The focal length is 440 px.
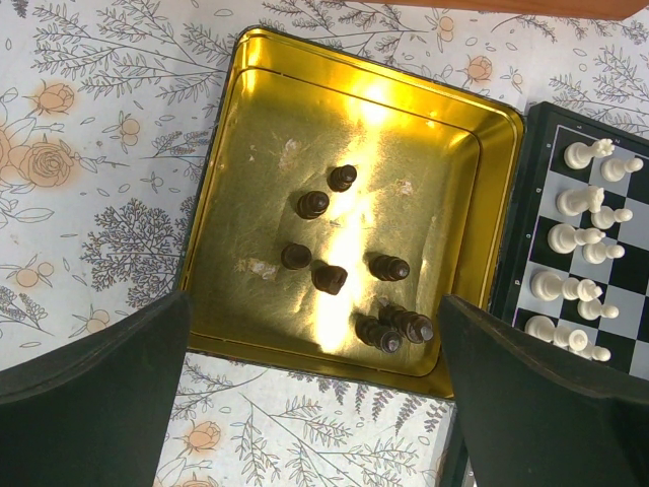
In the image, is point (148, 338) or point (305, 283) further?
point (305, 283)

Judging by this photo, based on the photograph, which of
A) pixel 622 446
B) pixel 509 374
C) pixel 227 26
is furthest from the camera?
pixel 227 26

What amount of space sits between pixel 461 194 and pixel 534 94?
0.314 ft

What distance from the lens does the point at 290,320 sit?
270mm

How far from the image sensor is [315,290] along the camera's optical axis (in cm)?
27.3

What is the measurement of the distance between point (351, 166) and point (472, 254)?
0.09m

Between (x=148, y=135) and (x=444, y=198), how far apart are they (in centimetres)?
19.2

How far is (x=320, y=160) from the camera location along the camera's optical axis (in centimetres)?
27.6

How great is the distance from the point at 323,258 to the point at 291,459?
12.8cm

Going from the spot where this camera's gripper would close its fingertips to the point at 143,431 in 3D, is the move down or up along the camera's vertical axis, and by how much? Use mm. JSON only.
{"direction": "down", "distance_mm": 27}

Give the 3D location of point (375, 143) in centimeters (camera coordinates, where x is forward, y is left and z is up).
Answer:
(28.3, -3.3, 6.5)

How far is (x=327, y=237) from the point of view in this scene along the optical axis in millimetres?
275

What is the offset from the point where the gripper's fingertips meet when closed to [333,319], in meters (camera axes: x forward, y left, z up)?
(0.125, -0.008, -0.027)

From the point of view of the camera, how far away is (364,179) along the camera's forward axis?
281mm

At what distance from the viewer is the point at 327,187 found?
276mm

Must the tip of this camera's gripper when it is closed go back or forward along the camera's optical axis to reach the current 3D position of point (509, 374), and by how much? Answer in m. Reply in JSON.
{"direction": "back", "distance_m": 0.055}

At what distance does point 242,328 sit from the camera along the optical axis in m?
0.26

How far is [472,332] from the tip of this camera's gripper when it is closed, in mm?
54

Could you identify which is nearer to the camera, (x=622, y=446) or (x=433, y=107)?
(x=622, y=446)

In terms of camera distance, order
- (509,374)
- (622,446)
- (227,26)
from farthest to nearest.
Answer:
(227,26)
(509,374)
(622,446)

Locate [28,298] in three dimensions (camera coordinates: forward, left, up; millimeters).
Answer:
(247, 170, -32)

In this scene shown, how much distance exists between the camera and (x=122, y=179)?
259mm

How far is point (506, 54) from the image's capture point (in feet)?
1.01

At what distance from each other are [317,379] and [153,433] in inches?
6.74

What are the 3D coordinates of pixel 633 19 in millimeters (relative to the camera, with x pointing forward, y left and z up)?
(328, -233, 169)

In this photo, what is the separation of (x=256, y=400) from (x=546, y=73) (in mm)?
301

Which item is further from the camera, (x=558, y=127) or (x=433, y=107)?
(x=558, y=127)
